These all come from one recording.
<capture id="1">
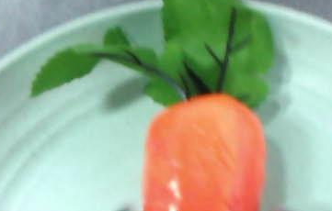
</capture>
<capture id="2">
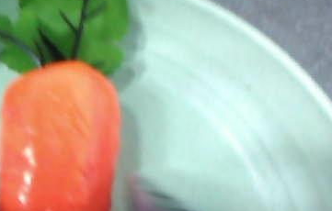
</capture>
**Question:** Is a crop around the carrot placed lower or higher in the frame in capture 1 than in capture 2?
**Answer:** Lower

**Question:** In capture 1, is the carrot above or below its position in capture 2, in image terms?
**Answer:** Below

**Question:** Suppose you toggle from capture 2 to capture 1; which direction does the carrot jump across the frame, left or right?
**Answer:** Right

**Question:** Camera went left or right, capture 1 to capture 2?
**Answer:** Right

